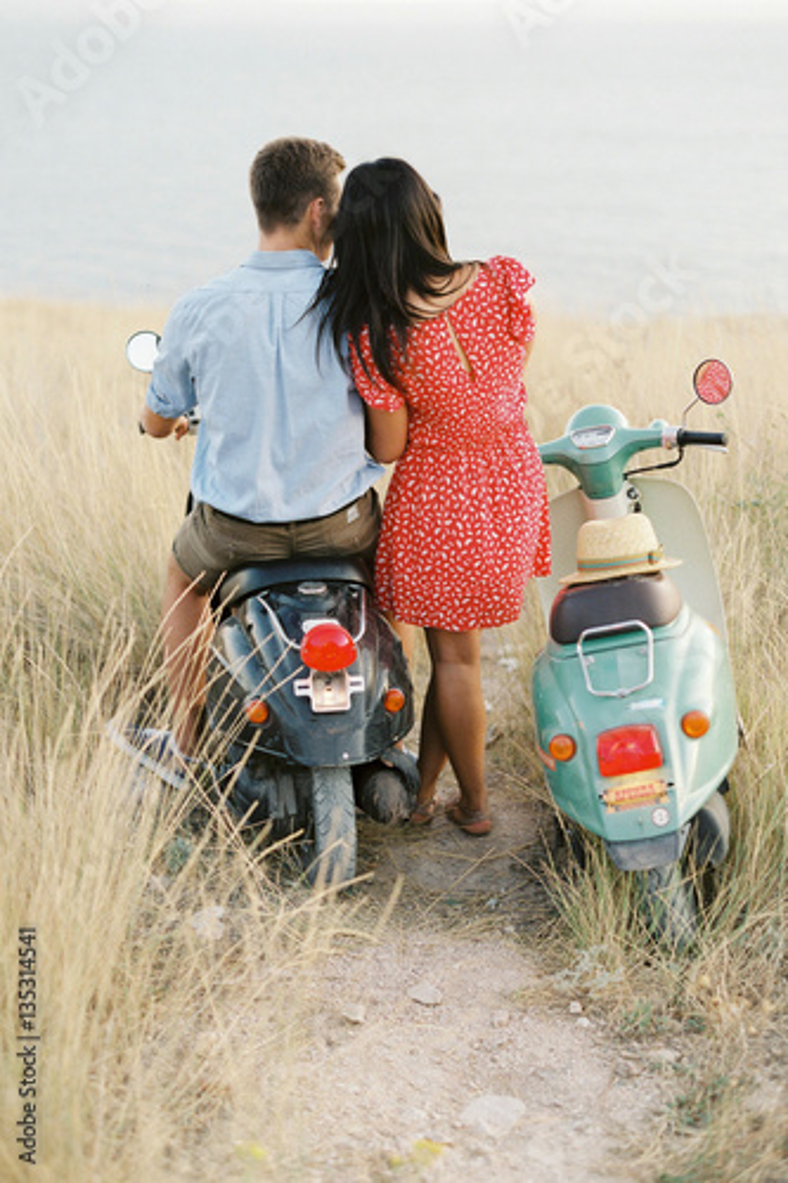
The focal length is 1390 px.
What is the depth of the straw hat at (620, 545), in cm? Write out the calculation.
Opposite edges: (560, 579), (681, 561)
True size ≈ 28.2 cm
Size in pixels = √((681 - 560)² + (579 - 561)²) = 122 px
Depth = focal length · true size / size in pixels = 1390 · 28.2 / 122 = 321.3 cm
